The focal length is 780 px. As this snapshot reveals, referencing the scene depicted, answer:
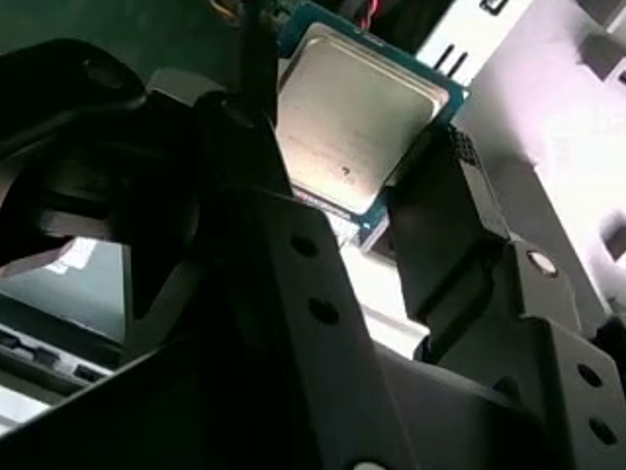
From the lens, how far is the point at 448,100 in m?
0.145

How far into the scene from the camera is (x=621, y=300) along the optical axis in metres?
0.452

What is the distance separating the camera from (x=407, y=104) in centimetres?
14.5

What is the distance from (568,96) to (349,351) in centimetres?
33.6

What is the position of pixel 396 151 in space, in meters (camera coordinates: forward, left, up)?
(0.150, -0.016, 0.016)

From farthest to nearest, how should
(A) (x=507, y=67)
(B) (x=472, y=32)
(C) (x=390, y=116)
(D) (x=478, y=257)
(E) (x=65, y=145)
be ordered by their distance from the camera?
(A) (x=507, y=67)
(B) (x=472, y=32)
(C) (x=390, y=116)
(D) (x=478, y=257)
(E) (x=65, y=145)

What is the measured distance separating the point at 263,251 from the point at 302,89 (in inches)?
2.53

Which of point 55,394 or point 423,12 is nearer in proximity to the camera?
point 423,12

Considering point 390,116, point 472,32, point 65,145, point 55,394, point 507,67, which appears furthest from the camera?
point 507,67

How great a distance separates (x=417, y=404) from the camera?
8.5cm

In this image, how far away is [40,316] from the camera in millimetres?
252

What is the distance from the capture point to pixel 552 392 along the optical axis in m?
0.091

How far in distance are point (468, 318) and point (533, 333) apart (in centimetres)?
2.2

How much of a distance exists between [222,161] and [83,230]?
2.2 cm

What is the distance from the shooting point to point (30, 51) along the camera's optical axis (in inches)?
4.07

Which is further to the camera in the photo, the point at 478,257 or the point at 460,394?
the point at 478,257

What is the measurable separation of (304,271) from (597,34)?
1.066 ft

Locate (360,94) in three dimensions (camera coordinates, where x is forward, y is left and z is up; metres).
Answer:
(0.144, -0.009, 0.026)

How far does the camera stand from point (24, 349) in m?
0.251

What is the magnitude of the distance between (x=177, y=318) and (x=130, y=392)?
2.1 centimetres

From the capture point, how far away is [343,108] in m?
0.145

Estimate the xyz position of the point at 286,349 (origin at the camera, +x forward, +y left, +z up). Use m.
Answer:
(0.075, 0.003, -0.011)

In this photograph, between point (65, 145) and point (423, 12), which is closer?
point (65, 145)
